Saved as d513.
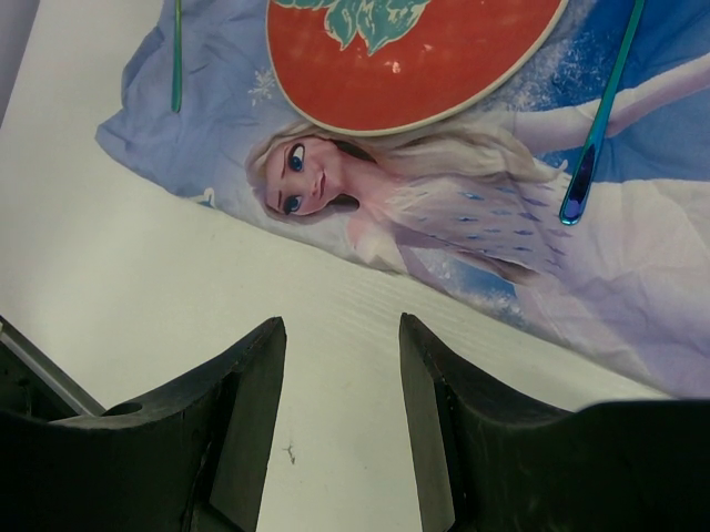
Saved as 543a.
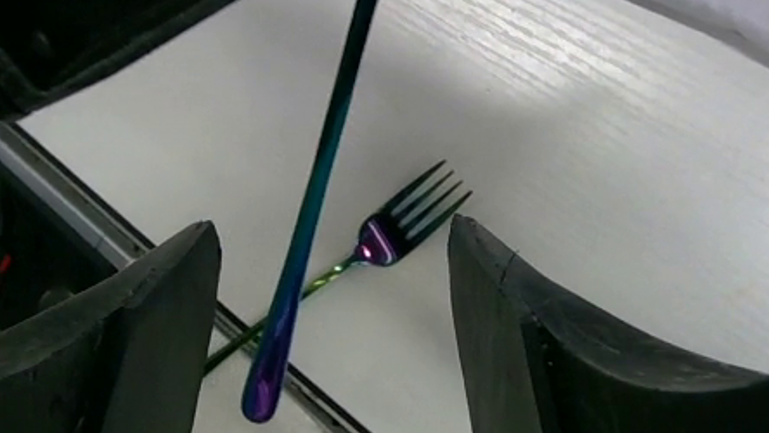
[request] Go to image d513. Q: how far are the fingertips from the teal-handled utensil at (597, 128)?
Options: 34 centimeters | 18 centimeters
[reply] 18 centimeters
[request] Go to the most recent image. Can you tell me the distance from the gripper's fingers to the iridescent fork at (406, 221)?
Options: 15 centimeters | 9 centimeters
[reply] 15 centimeters
